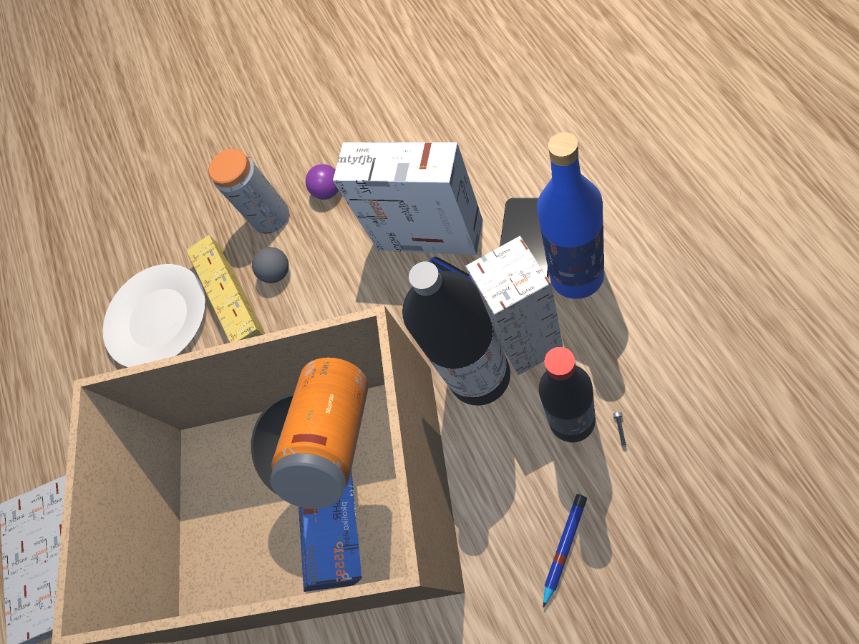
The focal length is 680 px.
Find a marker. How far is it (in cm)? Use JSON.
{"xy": [564, 547], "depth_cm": 82.3}
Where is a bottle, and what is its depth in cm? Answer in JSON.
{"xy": [456, 333], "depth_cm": 71.7}
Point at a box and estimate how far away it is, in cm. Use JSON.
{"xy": [518, 303], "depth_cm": 74.9}
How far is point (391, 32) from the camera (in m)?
1.244
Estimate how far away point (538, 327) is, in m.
0.829
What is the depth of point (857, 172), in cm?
93.0
